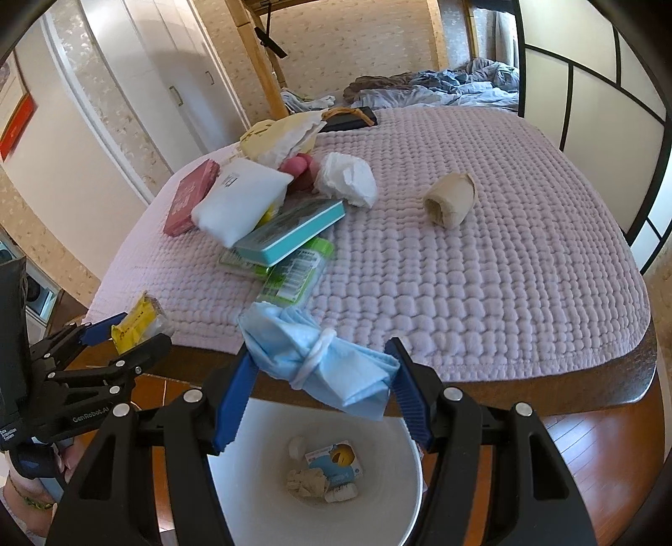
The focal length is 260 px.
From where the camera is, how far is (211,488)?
0.140 feet

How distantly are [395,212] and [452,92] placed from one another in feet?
6.01

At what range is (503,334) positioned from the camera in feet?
0.45

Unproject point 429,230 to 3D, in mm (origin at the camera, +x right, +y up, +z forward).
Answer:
(85, 46, 197)

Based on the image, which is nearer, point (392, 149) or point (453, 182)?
point (453, 182)

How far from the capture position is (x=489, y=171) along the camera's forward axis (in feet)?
0.72

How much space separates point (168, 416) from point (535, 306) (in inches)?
8.29

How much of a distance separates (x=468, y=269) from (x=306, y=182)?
0.17m

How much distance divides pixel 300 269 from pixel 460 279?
0.388ft

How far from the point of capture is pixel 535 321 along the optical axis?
0.436 ft

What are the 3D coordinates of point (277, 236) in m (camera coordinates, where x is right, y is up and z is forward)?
(-0.034, 0.037, 0.186)

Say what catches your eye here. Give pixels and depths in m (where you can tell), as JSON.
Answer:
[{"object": "small blue packet", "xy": [336, 462]}, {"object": "crumpled blue face mask", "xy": [319, 359], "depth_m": 0.096}, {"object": "crumpled white tissue", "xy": [349, 179], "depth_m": 0.210}, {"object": "cardboard roll", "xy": [450, 200], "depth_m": 0.182}, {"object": "lilac quilted cloth", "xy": [483, 261], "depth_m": 0.168}, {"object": "teal tin", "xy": [290, 231], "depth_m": 0.188}]

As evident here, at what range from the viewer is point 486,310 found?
0.15 metres

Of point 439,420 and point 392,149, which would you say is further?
point 392,149

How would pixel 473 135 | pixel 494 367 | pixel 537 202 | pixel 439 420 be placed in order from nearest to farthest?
1. pixel 439 420
2. pixel 494 367
3. pixel 537 202
4. pixel 473 135

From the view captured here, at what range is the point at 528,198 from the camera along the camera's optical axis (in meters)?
0.18

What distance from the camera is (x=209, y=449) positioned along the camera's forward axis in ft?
0.20

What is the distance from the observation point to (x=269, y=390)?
166mm
